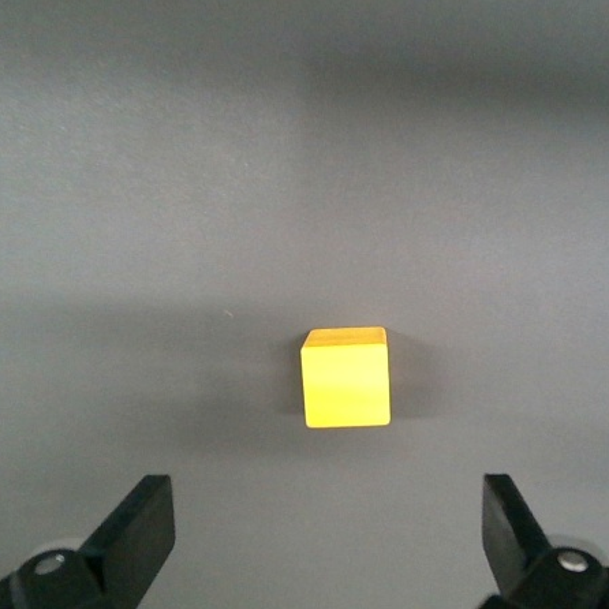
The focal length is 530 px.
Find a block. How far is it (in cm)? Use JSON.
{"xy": [346, 376], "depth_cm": 31.0}
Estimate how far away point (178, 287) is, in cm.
35.4
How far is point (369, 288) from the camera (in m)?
0.352
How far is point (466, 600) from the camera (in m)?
0.390
